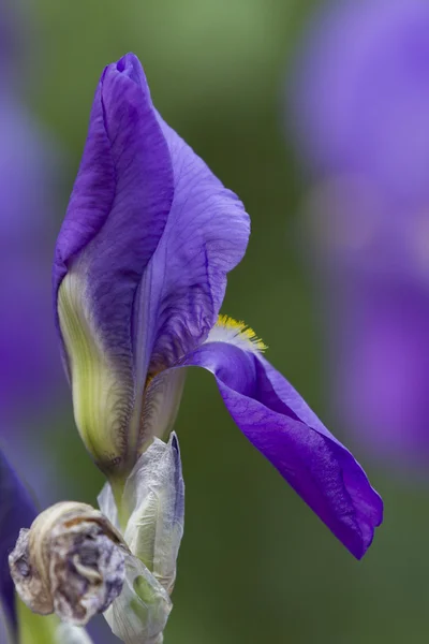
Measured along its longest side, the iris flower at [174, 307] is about 10.4 centimetres.
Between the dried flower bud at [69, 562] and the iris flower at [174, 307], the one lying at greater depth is the iris flower.
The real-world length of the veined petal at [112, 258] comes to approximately 7.9 centimetres.
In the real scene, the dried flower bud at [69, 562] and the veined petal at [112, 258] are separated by 6.4 centimetres, point to point.
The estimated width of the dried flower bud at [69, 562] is 2.0 centimetres.
